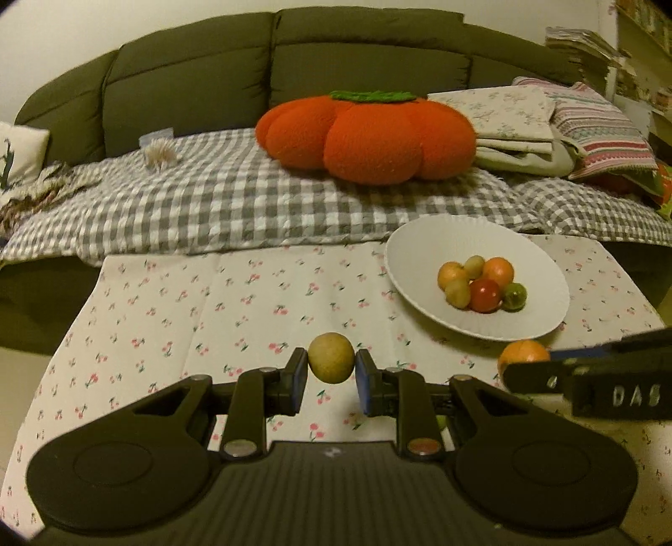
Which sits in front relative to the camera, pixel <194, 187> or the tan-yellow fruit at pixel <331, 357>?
The tan-yellow fruit at pixel <331, 357>.
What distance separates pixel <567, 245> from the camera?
14.9 inches.
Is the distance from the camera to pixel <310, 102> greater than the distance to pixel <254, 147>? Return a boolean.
False
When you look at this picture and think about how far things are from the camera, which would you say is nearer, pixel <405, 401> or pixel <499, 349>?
Pixel <405, 401>.
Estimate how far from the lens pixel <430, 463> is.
2.2 inches.
